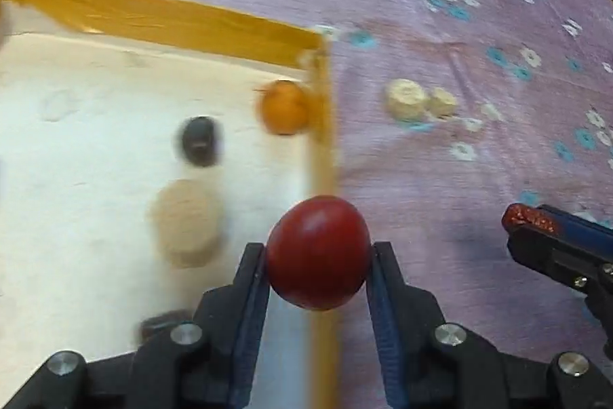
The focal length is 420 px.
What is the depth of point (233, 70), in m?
0.269
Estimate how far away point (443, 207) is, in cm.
25.0
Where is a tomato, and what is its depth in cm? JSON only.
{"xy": [320, 247], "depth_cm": 10.4}
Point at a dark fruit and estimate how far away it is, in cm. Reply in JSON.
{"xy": [199, 140], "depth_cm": 21.2}
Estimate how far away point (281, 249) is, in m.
0.106
